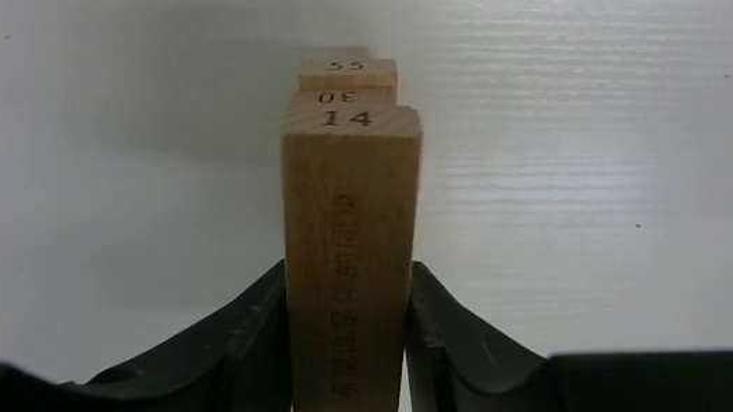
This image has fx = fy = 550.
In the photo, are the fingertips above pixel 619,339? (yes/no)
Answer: yes
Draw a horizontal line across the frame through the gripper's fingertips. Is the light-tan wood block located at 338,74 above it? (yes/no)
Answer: yes
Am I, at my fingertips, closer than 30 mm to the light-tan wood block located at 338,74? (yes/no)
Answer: no
